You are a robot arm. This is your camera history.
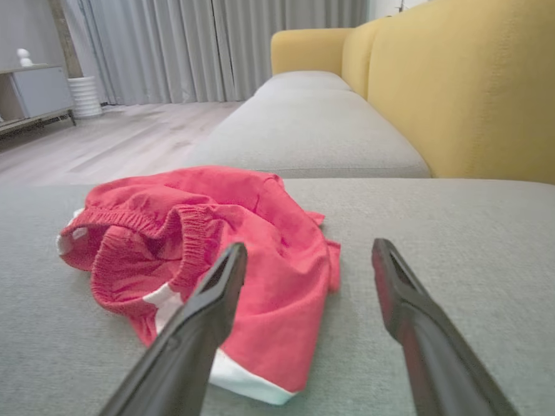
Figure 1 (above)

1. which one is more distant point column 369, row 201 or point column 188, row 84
Point column 188, row 84.
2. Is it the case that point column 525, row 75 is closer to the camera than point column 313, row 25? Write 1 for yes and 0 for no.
1
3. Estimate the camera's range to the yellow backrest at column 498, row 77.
49.3 cm.
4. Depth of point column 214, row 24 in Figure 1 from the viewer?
340.5 cm.
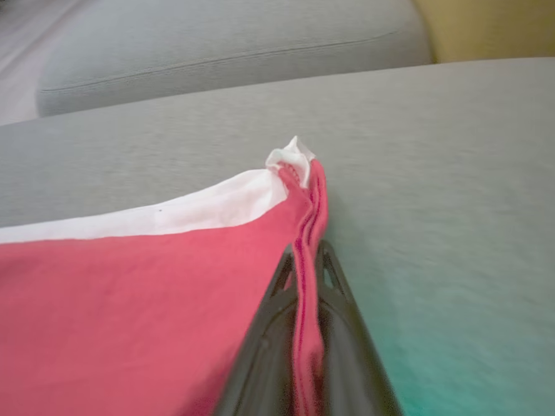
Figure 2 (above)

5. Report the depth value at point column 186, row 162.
20.7 cm.
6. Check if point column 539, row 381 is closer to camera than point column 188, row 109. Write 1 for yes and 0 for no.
1
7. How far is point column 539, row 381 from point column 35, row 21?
288.7 cm.
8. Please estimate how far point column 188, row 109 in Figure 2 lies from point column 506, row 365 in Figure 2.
25.7 cm.
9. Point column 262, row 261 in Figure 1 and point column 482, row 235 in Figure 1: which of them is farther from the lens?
Point column 482, row 235 in Figure 1.
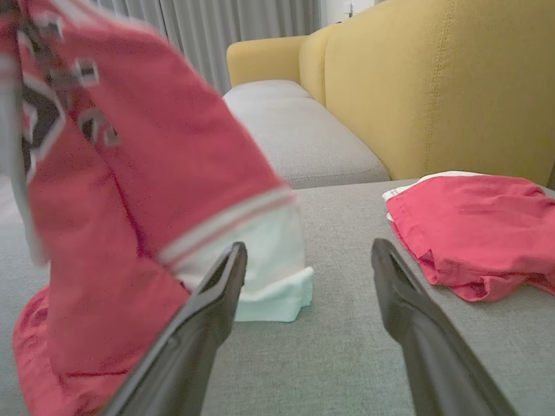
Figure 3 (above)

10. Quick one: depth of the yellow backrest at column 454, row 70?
50.8 cm.
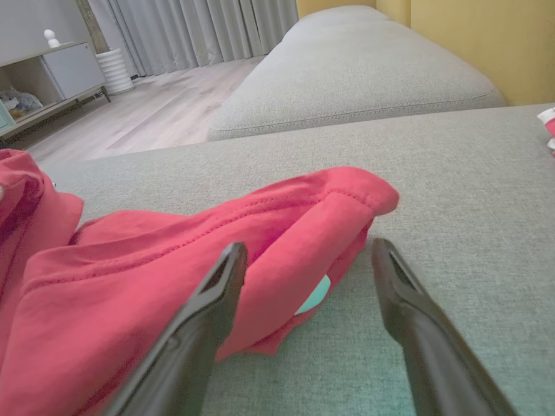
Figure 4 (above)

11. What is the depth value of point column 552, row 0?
40.8 cm.
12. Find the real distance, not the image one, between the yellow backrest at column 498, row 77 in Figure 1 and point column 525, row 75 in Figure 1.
4.0 cm.
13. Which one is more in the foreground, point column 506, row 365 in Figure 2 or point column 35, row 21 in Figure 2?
Point column 506, row 365 in Figure 2.
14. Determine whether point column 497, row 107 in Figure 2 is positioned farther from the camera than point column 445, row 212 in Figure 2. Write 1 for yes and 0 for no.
1
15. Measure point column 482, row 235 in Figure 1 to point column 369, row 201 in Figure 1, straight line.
12.8 cm.
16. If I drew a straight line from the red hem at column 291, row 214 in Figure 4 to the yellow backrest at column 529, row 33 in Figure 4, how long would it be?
57.5 cm.
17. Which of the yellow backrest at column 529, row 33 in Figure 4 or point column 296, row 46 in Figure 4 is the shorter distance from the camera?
The yellow backrest at column 529, row 33 in Figure 4.
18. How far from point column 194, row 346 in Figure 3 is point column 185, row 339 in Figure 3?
0.3 cm.
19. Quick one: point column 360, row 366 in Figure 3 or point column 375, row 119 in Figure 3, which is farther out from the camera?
Point column 375, row 119 in Figure 3.
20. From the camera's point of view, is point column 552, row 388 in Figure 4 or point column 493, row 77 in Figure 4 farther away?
Point column 493, row 77 in Figure 4.
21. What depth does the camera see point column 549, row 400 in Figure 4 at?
10.3 cm.
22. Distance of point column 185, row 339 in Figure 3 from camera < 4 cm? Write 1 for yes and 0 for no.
0
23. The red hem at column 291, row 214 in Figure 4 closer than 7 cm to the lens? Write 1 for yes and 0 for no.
0
